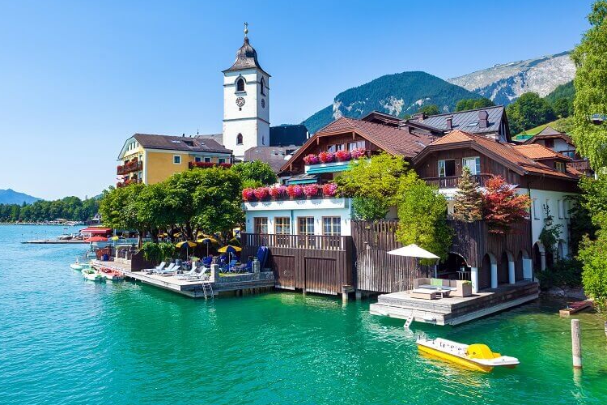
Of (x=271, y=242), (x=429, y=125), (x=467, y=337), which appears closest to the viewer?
(x=467, y=337)

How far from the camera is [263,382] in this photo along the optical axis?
1731cm

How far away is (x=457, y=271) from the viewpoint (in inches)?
1191

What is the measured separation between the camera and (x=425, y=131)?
1734 inches

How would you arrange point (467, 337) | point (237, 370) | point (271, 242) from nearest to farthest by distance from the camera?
point (237, 370), point (467, 337), point (271, 242)

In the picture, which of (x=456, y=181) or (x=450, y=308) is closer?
(x=450, y=308)

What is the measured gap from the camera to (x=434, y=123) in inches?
2099

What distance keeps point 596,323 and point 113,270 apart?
3544 cm

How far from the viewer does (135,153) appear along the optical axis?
66.2 metres

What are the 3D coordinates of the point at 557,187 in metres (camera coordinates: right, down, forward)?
(16.85, -1.12, 34.12)

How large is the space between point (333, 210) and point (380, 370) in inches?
590

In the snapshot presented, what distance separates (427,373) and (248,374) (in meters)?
6.47

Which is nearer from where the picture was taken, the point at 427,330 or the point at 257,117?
the point at 427,330

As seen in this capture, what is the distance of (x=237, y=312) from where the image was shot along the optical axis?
93.4 ft

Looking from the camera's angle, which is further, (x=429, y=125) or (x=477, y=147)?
(x=429, y=125)

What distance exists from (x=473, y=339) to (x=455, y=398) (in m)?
6.44

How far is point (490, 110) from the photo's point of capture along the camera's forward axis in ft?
167

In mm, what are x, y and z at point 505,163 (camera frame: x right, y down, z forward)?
(11632, -2367, 29153)

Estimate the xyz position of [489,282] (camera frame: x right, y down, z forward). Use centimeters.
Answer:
(1000, 426, 2774)

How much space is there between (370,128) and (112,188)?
4196 centimetres

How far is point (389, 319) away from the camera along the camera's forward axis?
2617 cm

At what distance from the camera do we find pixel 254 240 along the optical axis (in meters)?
36.1

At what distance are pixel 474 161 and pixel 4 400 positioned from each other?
27.3 meters
